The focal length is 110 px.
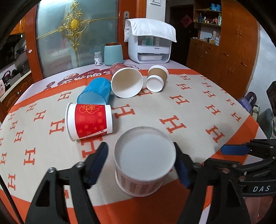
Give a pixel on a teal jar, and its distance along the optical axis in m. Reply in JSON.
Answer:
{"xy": [113, 54], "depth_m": 0.497}

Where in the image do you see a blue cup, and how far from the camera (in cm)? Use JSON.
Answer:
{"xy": [95, 91], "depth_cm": 20.8}

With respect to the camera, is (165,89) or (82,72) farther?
(82,72)

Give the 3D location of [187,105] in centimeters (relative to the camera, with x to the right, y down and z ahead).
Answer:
(14.7, -3.4, 28.2)

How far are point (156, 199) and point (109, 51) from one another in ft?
2.051

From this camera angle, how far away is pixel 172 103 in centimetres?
28.4

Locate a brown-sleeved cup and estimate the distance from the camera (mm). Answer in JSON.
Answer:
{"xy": [157, 77], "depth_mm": 288}

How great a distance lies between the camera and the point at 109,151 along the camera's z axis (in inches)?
6.84

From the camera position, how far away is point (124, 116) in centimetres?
23.9

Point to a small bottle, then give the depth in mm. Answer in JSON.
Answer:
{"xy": [98, 58], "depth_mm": 537}

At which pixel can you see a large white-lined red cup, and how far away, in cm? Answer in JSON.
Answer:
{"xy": [126, 81], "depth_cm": 28.0}

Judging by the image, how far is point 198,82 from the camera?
426 mm

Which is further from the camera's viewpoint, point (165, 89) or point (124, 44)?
point (124, 44)

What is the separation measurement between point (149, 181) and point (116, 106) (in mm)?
217

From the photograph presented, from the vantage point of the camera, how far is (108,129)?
176mm

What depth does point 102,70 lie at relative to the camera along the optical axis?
48.3 centimetres

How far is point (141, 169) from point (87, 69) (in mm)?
625

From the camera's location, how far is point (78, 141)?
0.594ft

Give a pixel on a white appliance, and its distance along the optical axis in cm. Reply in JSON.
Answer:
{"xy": [150, 45], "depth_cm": 52.9}

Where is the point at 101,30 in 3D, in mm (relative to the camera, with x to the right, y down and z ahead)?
(-241, -583, 507)

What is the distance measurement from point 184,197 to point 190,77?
0.508 m

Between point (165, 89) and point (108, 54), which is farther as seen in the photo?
point (108, 54)

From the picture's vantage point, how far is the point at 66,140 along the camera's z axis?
18.1 cm
